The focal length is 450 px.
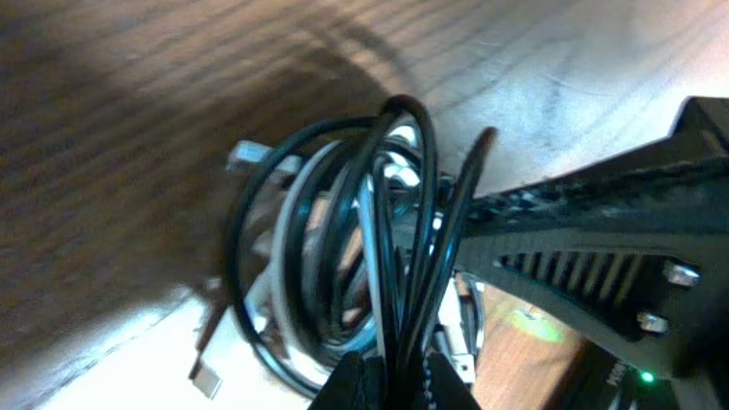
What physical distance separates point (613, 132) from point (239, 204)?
23.8cm

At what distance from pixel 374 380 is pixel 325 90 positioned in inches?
2.92

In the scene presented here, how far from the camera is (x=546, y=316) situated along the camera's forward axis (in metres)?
0.244

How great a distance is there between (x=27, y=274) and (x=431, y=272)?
75mm

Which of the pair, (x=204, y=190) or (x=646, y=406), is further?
(x=646, y=406)

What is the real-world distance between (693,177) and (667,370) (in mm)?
55

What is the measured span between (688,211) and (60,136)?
0.435ft

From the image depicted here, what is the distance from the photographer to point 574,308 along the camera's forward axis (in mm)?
127

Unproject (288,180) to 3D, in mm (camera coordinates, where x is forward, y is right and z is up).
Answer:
(115, -19, 6)

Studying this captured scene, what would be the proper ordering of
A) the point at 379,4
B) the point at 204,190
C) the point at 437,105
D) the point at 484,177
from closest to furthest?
the point at 204,190
the point at 379,4
the point at 437,105
the point at 484,177

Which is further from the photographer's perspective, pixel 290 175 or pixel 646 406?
pixel 646 406

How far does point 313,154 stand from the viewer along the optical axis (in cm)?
11.7

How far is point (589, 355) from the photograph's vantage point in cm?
28.4

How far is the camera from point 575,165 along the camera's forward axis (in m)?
0.234

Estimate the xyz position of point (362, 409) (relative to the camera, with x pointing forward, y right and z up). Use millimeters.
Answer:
(76, 0, -35)

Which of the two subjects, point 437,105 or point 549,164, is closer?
point 437,105

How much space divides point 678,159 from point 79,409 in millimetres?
154

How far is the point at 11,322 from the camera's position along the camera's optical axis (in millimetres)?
85

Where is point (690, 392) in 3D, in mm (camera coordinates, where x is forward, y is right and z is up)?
(116, 91, -52)

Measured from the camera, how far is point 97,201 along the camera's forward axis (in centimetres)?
9.1

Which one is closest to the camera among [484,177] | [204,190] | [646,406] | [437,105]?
[204,190]

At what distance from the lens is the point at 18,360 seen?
0.087 m

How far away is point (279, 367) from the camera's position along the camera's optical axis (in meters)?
0.120
